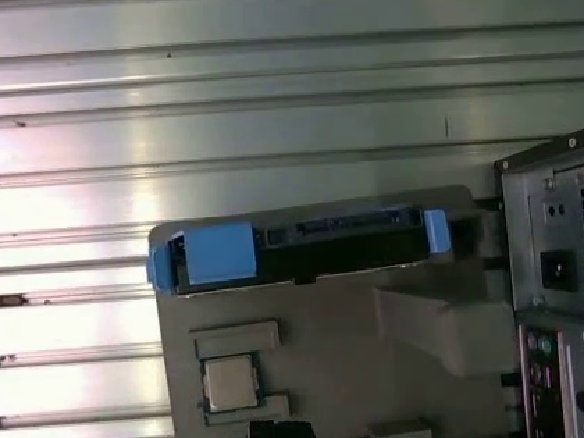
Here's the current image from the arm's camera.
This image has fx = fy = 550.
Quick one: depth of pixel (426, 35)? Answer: 0.394 metres
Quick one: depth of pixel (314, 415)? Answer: 0.358 metres
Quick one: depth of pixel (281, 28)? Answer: 0.382 metres
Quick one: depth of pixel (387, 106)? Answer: 0.386 metres
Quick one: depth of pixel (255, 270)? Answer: 0.208 metres
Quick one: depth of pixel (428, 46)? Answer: 0.393 metres
